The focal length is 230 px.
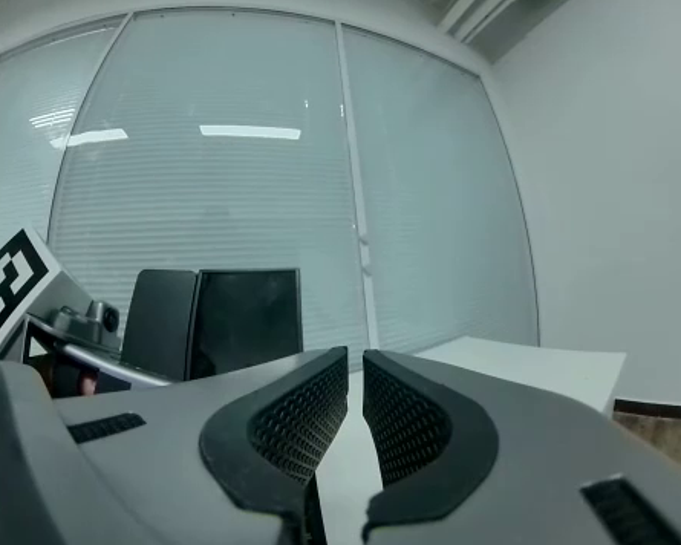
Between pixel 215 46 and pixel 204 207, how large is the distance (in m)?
0.731

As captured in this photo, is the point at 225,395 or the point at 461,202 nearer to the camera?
the point at 225,395

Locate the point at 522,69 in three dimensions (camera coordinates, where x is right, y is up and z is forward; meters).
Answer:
(1.296, 1.378, 0.965)

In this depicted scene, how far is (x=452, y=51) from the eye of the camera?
104.6 cm

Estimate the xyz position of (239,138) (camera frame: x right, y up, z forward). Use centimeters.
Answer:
(-35.2, 44.4, 67.1)

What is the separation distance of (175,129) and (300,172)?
1.555 ft

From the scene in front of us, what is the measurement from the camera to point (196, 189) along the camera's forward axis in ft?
2.079

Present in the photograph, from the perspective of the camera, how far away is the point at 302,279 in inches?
28.74

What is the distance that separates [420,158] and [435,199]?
19.7cm

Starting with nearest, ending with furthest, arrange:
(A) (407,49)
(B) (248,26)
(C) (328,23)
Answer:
(B) (248,26) < (C) (328,23) < (A) (407,49)

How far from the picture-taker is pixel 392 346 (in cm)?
81.7

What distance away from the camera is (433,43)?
99.8 centimetres

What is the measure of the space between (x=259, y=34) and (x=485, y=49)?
71.92 inches

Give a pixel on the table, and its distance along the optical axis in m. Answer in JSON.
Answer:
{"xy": [534, 368], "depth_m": 0.505}

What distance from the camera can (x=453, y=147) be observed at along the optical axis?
3.154ft

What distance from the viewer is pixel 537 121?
99.1 centimetres

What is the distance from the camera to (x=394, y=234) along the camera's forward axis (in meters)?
0.834

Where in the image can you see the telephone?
(215,319)

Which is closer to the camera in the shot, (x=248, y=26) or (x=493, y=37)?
(x=248, y=26)
